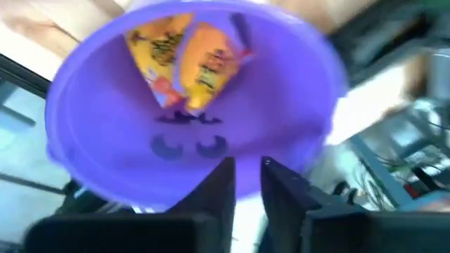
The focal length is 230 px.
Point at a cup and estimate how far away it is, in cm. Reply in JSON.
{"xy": [105, 140], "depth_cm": 13.7}
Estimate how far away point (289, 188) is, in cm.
7.2
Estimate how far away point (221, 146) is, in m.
0.170
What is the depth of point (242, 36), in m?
0.152
